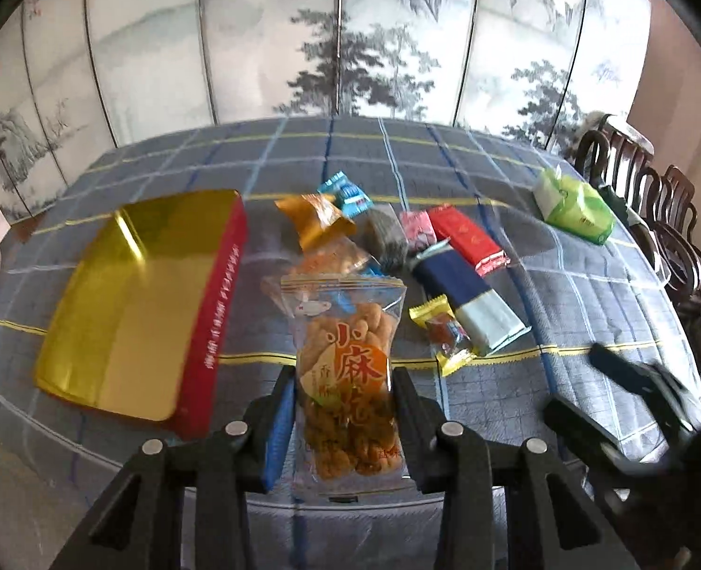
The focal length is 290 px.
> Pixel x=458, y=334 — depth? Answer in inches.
approximately 8.3 in
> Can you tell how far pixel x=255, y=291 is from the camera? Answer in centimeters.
approximately 25.3 cm
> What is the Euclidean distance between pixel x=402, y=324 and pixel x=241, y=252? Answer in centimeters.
approximately 17.2 cm
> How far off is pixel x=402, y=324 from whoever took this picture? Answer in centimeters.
approximately 24.0 cm
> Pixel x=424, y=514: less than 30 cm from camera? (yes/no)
yes
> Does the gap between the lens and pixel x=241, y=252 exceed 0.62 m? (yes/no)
no
